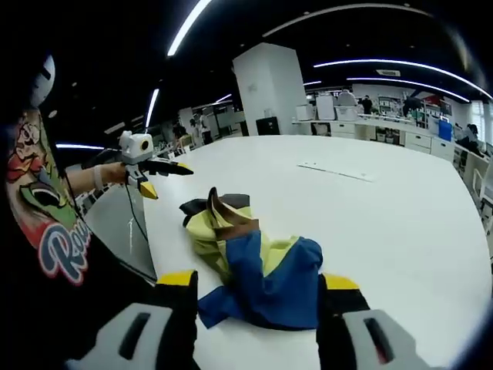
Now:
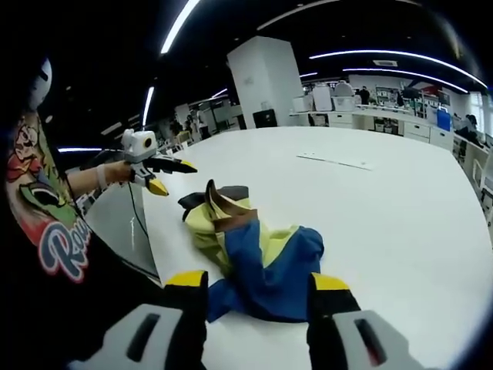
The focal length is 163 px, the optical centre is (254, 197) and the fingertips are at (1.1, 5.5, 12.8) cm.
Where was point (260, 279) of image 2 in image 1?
[260, 288]
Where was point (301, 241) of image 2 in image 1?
[301, 252]
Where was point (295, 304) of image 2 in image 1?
[294, 312]
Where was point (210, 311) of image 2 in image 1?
[208, 316]
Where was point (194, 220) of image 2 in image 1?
[195, 227]
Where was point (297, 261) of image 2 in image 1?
[297, 271]
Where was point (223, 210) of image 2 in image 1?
[225, 219]
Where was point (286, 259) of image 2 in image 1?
[285, 269]
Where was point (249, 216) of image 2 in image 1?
[250, 226]
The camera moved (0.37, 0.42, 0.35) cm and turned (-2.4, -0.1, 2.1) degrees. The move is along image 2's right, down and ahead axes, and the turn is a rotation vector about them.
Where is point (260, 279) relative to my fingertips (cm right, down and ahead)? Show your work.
Same point in image 1: (260, 288)
Lens distortion: too large to triangulate
Depth by eye ≈ 16.1 cm
Right of the camera ≈ 0.6 cm
Down from the camera ≈ 8.9 cm
Offset = (right, down, depth) - fingertips = (0.6, 8.9, 16.1) - (1.1, 5.5, 12.8) = (-0.5, 3.4, 3.3) cm
Between the fingers? no
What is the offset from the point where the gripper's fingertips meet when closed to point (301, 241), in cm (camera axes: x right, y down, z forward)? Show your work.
Same point in image 1: (301, 252)
Lens distortion: small
Corrected for the turn = (301, 252) rotated by (2.4, 0.1, -2.1) degrees = (303, 243)
Shift in x = 303 - 301 = 2 px, too small to triangulate
Depth by eye ≈ 20.9 cm
Right of the camera ≈ 6.4 cm
Down from the camera ≈ 6.0 cm
Offset = (right, down, depth) - fingertips = (6.4, 6.0, 20.9) - (1.1, 5.5, 12.8) = (5.3, 0.5, 8.1) cm
Between the fingers? no
